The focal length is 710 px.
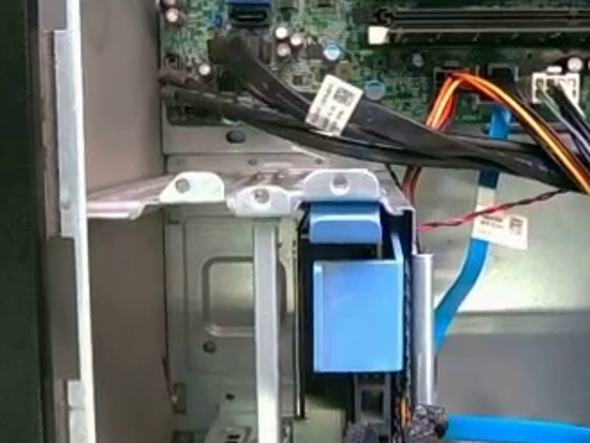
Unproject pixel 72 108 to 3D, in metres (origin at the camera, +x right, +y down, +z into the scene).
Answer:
(-0.047, -0.024, 0.154)

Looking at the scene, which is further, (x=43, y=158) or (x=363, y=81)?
(x=363, y=81)

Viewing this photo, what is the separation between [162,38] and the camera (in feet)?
0.974

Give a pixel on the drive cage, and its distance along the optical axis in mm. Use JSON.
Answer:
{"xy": [223, 198], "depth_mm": 164}

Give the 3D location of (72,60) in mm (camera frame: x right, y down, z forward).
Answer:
(-47, -34, 153)

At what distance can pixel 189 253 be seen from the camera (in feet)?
1.070

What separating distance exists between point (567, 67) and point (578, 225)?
75mm

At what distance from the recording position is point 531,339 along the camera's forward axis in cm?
32.2

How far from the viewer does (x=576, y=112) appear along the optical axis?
25.1cm

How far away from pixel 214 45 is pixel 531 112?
0.116m

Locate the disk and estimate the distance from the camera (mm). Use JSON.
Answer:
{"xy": [359, 305], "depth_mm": 166}

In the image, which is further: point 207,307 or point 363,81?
point 207,307

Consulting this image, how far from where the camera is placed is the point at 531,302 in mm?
320

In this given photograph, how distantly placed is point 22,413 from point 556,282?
24.0 centimetres

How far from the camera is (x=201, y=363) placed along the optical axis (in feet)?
1.083

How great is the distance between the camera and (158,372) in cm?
30.9

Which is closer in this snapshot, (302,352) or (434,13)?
(302,352)

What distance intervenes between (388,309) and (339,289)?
0.012 m

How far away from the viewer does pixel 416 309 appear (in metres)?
0.175

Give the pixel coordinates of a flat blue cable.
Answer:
(547, 438)
